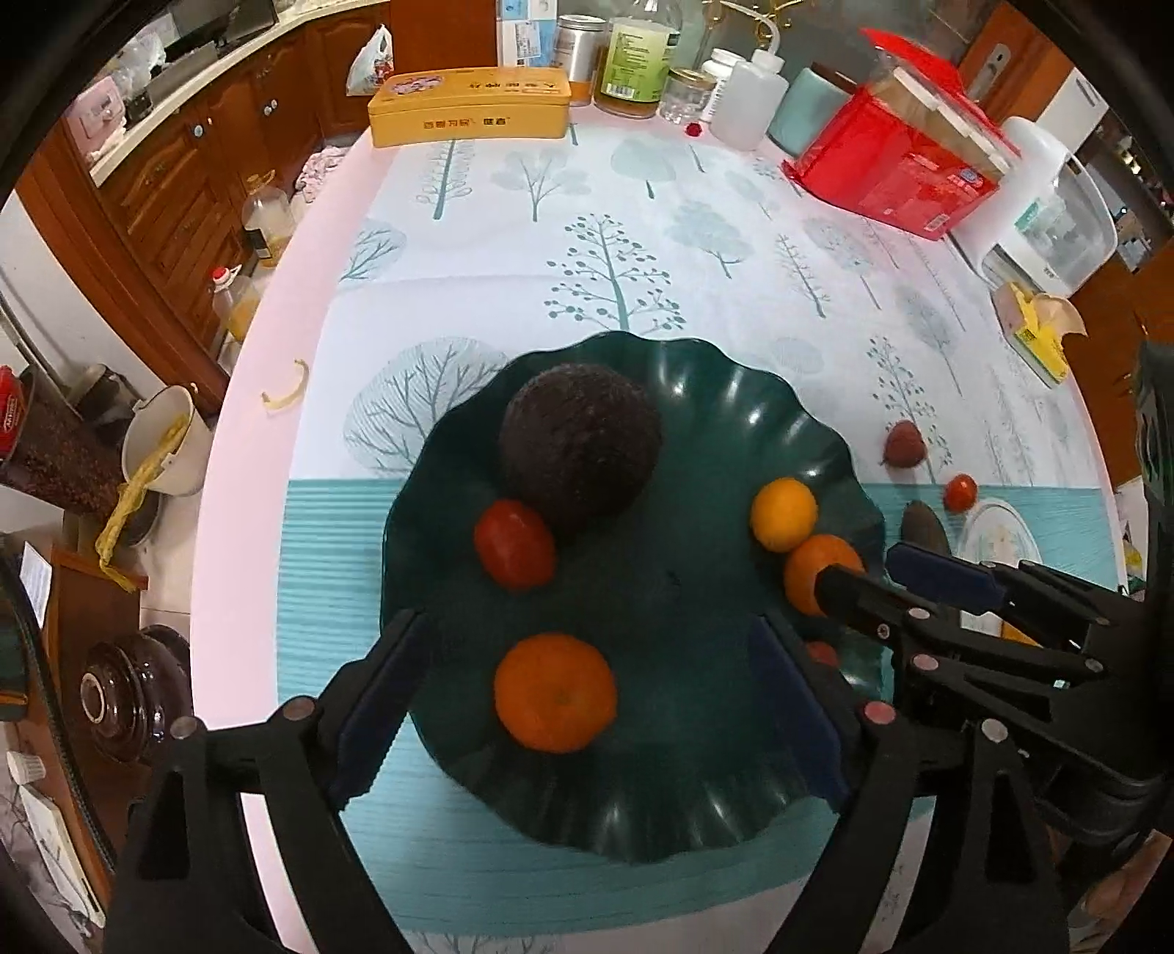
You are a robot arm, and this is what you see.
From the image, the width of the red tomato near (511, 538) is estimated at 1.1 in.
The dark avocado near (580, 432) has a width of 2.3 in.
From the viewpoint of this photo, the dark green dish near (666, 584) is 7.6 in away.
